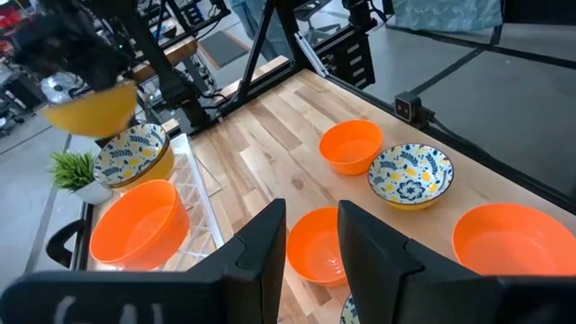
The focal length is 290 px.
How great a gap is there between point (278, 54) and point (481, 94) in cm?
143.0

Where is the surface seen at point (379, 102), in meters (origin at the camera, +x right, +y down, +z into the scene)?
(0.208, -0.146, 0.677)

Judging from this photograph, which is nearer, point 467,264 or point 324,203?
point 467,264

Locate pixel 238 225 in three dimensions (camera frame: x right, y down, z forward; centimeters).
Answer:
(-10.1, 11.8, 56.9)

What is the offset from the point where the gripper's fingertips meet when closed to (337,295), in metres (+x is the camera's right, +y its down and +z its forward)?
(0.055, 0.162, 0.293)

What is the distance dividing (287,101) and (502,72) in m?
1.74

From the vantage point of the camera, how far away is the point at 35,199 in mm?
3009

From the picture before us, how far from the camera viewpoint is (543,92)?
1.61 m

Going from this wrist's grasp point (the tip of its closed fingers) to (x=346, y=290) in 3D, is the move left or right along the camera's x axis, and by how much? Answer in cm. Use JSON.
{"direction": "right", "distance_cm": 6.8}

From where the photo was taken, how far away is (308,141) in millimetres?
679

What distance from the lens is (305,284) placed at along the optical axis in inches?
16.94

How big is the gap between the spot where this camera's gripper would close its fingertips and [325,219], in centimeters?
36.6

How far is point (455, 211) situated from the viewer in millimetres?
427

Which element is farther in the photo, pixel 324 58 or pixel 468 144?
pixel 324 58

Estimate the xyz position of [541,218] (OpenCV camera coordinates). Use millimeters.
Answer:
(302, 64, 346)

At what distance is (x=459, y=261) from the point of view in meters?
0.35

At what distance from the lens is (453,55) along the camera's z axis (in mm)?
2169

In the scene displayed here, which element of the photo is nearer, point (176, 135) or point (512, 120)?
point (176, 135)

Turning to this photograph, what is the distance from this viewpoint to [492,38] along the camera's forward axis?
208.9cm

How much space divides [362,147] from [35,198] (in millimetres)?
3748

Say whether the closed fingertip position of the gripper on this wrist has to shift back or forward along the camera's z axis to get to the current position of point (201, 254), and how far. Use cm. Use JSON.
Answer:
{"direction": "forward", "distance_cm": 25.4}

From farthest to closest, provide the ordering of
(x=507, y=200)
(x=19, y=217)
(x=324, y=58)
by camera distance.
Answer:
(x=19, y=217), (x=324, y=58), (x=507, y=200)

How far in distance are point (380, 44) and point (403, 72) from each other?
2.084 ft

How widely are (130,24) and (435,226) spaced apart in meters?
0.77

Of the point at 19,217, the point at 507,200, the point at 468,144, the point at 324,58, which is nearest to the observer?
the point at 507,200

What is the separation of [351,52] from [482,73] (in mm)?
1485

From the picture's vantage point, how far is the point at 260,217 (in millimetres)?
87
